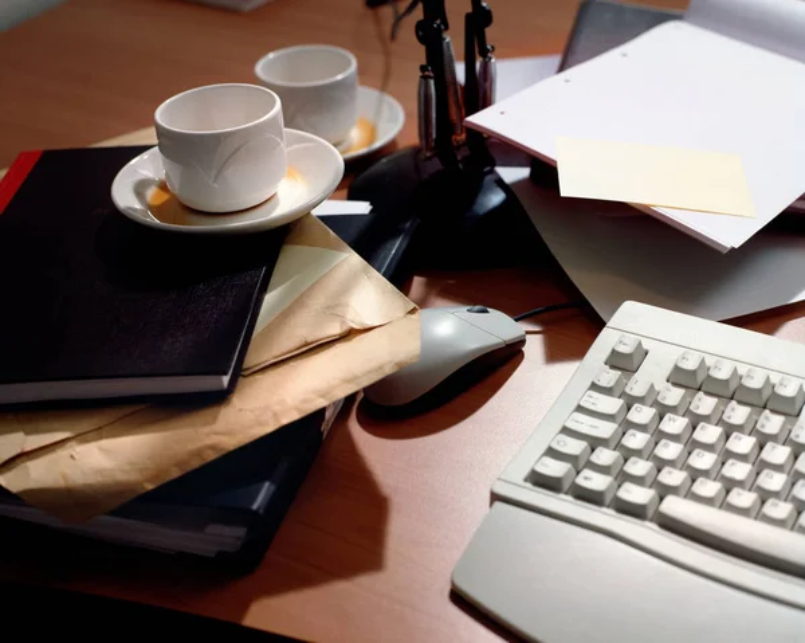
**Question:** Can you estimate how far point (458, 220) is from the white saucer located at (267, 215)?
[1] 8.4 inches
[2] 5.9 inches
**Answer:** [2] 5.9 inches

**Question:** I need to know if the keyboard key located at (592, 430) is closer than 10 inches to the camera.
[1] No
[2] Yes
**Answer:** [1] No

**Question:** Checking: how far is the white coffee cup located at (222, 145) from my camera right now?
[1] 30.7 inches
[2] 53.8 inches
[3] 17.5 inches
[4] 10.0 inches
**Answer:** [1] 30.7 inches

